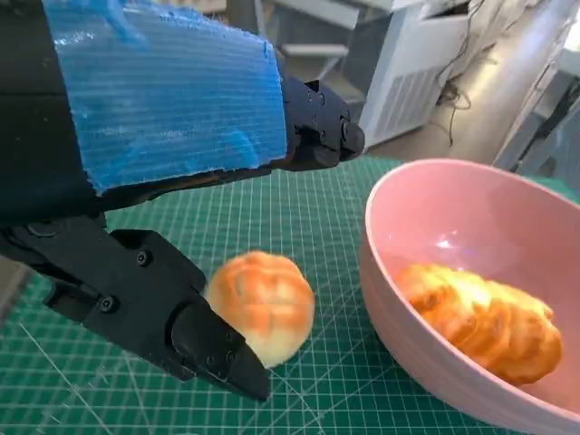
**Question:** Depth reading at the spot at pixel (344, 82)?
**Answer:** 123.6 cm

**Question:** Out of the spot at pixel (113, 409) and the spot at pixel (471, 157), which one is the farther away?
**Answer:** the spot at pixel (471, 157)

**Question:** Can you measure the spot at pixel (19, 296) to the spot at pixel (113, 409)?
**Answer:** 11.0 cm

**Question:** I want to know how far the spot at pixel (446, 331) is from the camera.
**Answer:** 19.5 cm

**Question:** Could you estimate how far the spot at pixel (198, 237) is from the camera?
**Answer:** 31.2 cm

